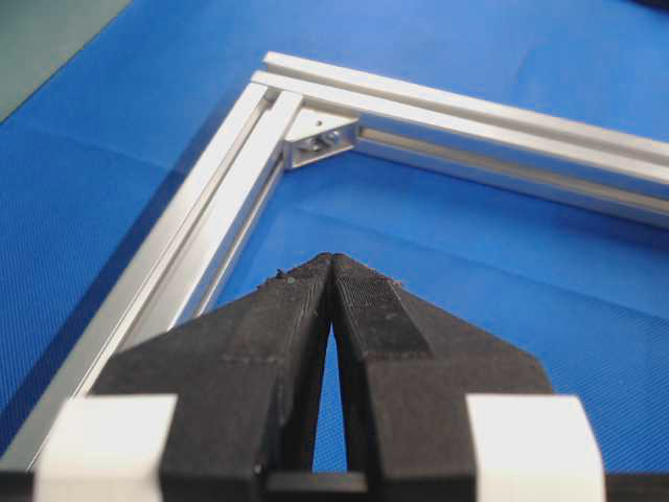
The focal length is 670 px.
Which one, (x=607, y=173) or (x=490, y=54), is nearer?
(x=607, y=173)

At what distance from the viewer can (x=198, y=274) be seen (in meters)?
0.249

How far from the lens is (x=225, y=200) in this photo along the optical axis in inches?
10.98

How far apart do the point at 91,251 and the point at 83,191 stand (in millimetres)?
38

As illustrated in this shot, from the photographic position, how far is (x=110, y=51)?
384 mm

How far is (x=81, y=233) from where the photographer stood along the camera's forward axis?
0.962 ft

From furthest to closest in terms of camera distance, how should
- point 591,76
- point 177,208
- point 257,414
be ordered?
1. point 591,76
2. point 177,208
3. point 257,414

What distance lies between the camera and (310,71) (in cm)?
33.8

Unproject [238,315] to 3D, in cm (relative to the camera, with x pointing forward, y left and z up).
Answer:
(10.0, 1.3, -1.0)

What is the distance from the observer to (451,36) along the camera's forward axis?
1.357ft

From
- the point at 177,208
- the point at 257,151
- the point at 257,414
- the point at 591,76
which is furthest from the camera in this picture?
the point at 591,76

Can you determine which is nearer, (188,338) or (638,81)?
(188,338)

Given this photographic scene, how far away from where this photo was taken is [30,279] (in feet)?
0.904

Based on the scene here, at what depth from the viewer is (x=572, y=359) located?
0.868 ft

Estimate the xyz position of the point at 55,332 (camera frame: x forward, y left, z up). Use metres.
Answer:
(0.260, 0.104, -0.033)

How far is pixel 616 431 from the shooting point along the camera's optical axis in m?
0.245

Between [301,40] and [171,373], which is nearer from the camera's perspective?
[171,373]

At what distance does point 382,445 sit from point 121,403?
1.09 inches

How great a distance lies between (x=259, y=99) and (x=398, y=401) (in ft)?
0.892

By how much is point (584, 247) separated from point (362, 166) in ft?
0.366

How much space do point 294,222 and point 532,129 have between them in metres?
0.123

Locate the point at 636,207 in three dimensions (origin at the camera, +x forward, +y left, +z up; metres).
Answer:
(0.310, -0.146, 0.018)

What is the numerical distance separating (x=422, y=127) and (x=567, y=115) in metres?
0.104
